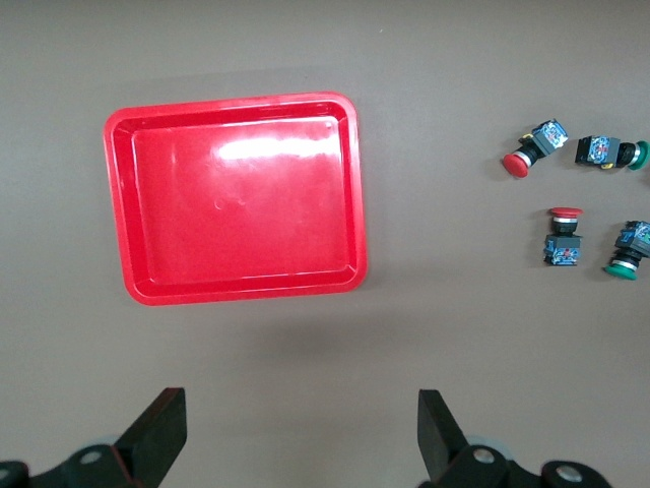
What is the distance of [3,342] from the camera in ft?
1.875

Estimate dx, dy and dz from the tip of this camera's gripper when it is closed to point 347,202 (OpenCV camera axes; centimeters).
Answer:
(3.7, -12.4, 37.5)

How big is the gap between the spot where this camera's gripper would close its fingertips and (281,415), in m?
0.467

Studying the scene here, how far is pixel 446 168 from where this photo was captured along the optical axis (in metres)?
0.542

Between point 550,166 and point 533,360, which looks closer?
point 550,166

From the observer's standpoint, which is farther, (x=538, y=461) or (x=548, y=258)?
(x=538, y=461)

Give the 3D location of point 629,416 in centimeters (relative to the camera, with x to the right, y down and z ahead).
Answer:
(45.5, 25.4, 59.1)

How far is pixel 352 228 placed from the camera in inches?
20.92

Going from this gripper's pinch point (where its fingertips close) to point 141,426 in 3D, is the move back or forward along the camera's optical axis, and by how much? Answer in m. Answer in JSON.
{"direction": "back", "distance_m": 0.045}

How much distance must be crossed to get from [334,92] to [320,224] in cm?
17.4

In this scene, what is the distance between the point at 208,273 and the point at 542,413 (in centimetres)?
53.8

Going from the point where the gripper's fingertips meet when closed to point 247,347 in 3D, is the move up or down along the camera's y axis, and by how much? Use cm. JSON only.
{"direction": "down", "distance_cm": 8.2}

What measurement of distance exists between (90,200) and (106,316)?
16.7 cm

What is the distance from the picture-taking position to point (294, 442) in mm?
594

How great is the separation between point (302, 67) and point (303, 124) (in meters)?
0.074

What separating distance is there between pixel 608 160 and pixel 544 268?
16.4cm

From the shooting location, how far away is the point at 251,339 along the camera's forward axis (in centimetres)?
57.2

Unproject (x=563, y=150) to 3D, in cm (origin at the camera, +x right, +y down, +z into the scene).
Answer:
(32.5, -13.5, 54.0)

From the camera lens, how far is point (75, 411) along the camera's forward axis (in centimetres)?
58.7

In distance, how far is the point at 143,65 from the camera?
52.2 cm

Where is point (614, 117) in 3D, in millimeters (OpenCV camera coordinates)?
(393, -179, 534)

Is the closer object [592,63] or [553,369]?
[592,63]

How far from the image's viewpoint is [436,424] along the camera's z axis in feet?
0.405

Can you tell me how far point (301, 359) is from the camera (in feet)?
1.891

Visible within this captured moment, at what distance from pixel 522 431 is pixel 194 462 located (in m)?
0.503
